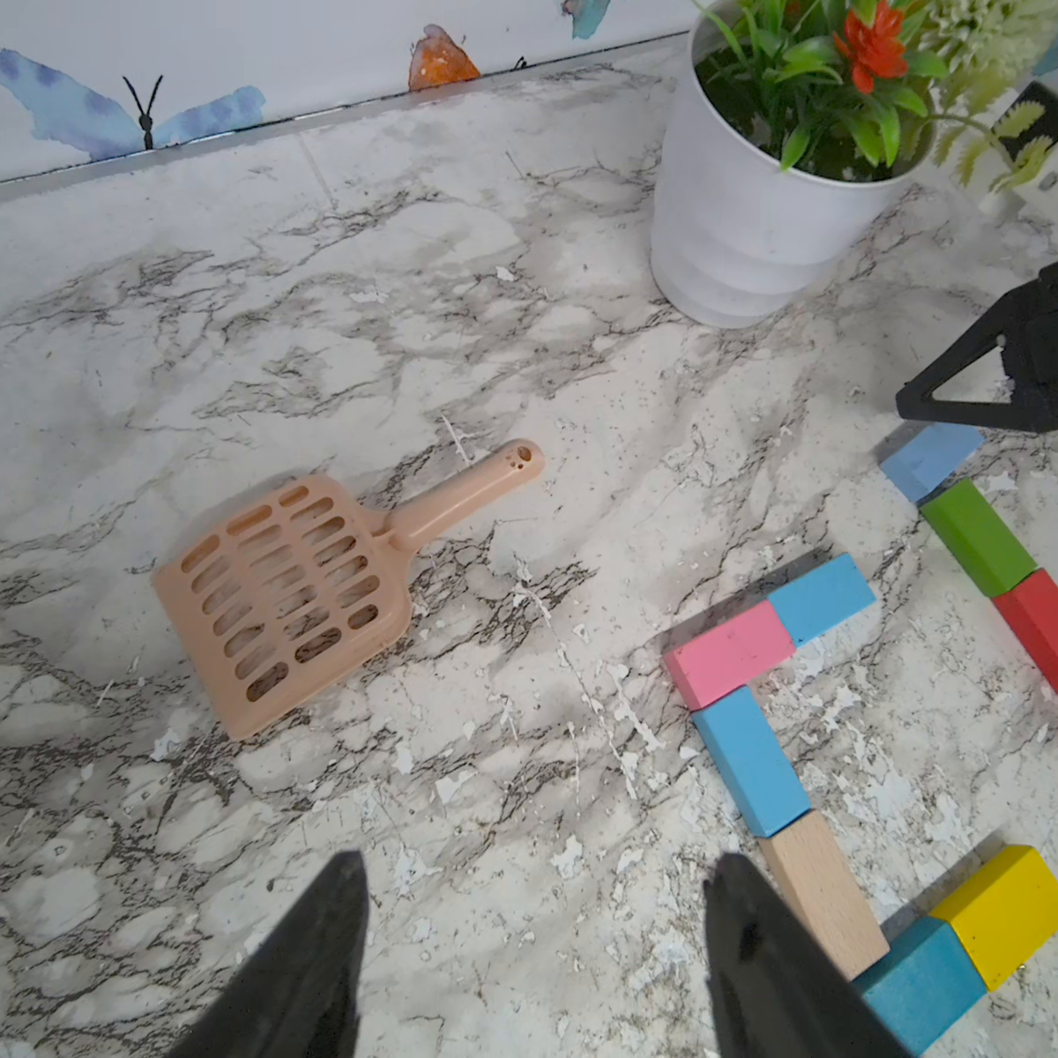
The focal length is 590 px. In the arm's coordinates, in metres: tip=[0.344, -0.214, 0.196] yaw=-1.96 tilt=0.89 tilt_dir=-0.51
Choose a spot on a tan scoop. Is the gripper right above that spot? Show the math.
Tan scoop: pixel (284, 596)
Going straight down, the gripper lands at: (471, 835)
Offset right in the picture ≈ -0.088 m
Offset up in the picture ≈ 0.091 m
Picture right, in the arm's axes = (cos(yaw), sin(yaw)) = (cos(-1.96), sin(-1.96)) = (-0.379, -0.925)
Picture up, in the arm's axes = (-sin(yaw), cos(yaw)) = (0.925, -0.379)
Move = offset right × picture right + offset up × picture up = -0.088 × (-0.379, -0.925) + 0.091 × (0.925, -0.379) = (0.118, 0.047) m
Goal = tip + move = (0.344, -0.214) + (0.118, 0.047) = (0.462, -0.167) m
Length of the move = √(0.118² + 0.047²) = 0.127 m
Lined up (within 0.02 m)? 0.127 ≥ 0.02, so no
